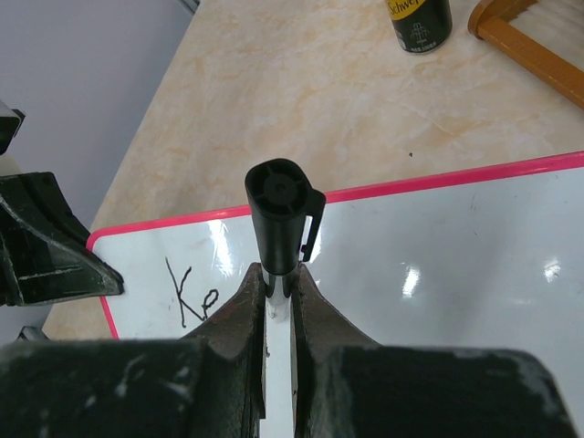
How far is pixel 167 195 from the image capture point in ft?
1.848

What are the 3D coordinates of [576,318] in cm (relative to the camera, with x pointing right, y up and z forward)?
(11.7, -3.9, 14.5)

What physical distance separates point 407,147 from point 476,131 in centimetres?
6.5

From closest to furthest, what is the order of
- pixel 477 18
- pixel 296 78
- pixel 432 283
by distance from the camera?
pixel 432 283
pixel 477 18
pixel 296 78

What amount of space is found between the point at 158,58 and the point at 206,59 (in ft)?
0.544

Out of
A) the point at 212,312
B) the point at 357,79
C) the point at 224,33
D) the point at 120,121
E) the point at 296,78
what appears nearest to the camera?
the point at 212,312

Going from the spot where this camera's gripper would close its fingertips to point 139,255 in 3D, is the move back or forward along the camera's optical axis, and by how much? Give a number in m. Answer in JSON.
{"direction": "forward", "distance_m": 0.106}

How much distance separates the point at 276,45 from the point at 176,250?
1.392 ft

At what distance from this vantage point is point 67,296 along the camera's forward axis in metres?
0.276

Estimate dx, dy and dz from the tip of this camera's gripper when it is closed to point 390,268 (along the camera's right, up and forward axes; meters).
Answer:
(0.052, -0.003, 0.028)

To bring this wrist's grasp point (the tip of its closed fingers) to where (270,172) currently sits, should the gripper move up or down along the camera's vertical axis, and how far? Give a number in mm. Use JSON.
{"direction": "up", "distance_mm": 30}

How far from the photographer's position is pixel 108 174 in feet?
2.335

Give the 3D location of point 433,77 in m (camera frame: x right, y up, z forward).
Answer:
(0.153, 0.156, 0.382)

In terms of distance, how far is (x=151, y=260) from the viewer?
0.251 metres

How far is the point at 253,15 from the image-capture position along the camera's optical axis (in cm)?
60.7

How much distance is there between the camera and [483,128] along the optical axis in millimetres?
335

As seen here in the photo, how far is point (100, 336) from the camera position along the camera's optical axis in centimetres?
53.5

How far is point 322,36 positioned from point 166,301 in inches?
16.55

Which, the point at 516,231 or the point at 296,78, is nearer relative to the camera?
the point at 516,231

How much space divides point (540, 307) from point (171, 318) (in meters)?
0.221

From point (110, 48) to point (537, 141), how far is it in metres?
0.706

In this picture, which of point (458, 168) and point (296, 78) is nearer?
point (458, 168)

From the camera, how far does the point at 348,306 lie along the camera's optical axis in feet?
0.629

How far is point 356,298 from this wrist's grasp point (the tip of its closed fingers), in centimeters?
5.9

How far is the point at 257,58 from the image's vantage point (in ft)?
1.831

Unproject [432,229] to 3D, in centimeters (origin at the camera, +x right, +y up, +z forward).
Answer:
(6.5, -0.3, 16.5)

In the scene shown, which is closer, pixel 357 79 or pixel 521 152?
pixel 521 152
